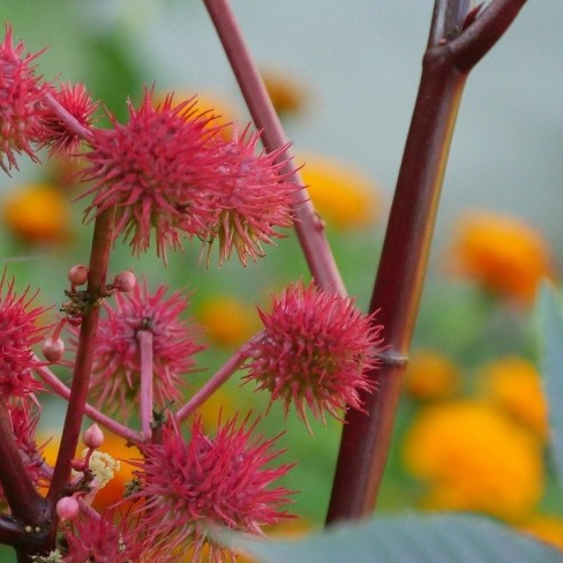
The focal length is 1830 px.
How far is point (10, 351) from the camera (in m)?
0.372
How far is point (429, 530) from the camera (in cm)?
27.5
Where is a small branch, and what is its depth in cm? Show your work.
Position in the image: (84, 353)
Edge pixels: (57, 501), (110, 210)
Size in pixels = √((110 - 57)² + (501 - 210)²) = 296 px
True size ≈ 5.7 cm
Distance from the camera = focal length × true size / size in pixels = 1830 × 5.7 / 296 = 35.2 cm
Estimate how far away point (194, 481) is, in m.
0.366
